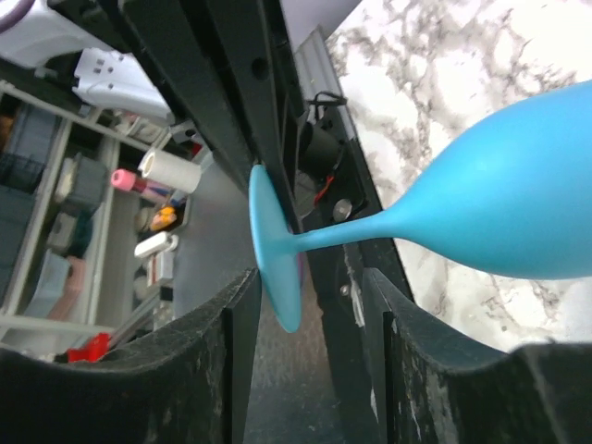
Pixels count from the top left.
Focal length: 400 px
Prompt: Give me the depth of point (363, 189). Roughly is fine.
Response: roughly 49cm

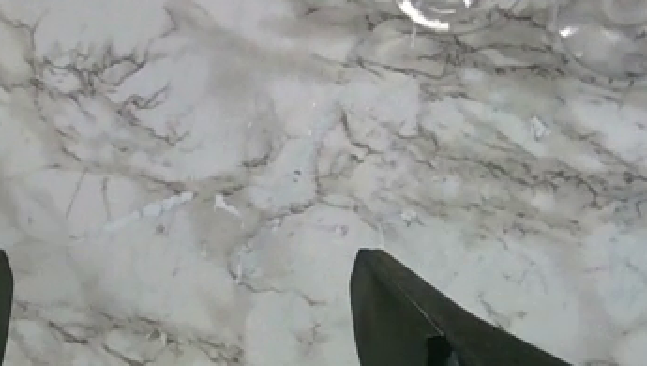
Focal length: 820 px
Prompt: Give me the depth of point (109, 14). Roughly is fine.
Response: roughly 48cm

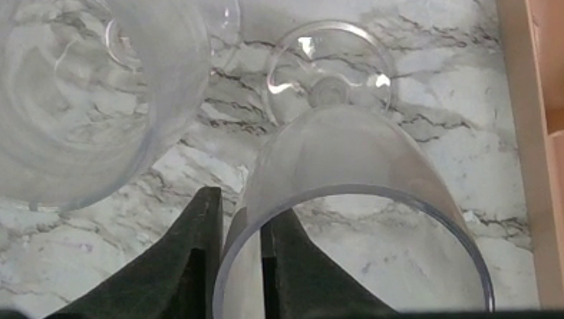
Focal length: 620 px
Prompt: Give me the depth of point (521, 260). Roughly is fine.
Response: roughly 35cm

